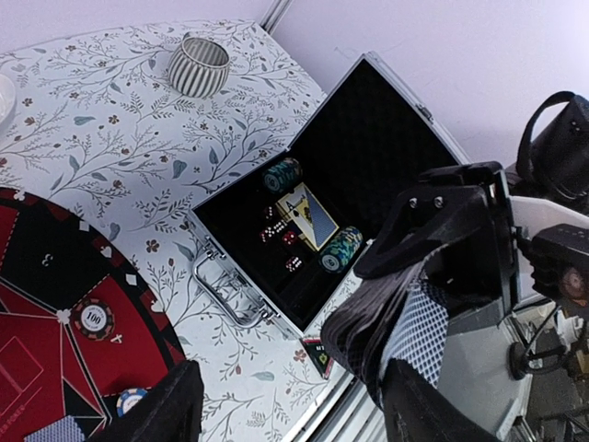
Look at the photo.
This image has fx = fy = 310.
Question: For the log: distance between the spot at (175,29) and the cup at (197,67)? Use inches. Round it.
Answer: Roughly 9 in in a straight line.

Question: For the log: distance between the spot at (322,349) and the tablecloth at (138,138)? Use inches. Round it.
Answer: Roughly 15 in in a straight line.

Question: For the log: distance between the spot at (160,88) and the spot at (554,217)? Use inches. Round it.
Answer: Roughly 21 in in a straight line.

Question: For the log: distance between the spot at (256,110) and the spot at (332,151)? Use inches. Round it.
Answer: Roughly 7 in in a straight line.

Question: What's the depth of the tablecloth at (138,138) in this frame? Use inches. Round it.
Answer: That's 16 in.

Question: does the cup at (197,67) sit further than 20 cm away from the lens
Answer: Yes

